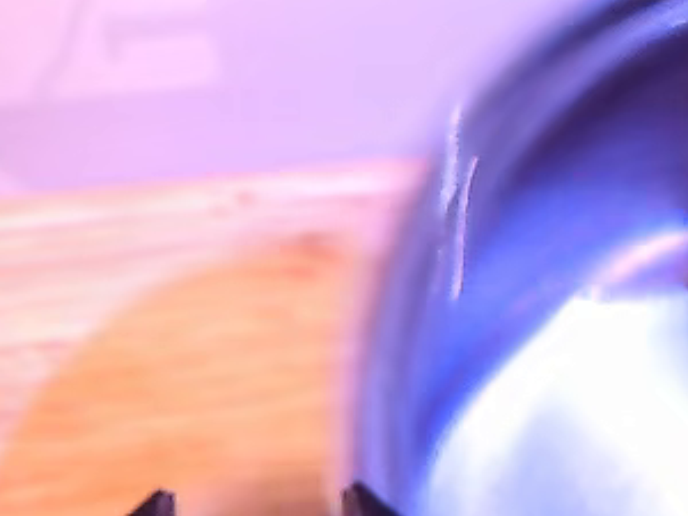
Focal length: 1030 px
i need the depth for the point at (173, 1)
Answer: 402mm
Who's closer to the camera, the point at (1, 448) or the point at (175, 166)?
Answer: the point at (1, 448)
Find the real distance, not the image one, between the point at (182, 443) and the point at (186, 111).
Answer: 209mm
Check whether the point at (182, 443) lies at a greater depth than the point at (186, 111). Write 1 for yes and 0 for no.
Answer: 0
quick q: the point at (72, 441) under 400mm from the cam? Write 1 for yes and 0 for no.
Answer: 1
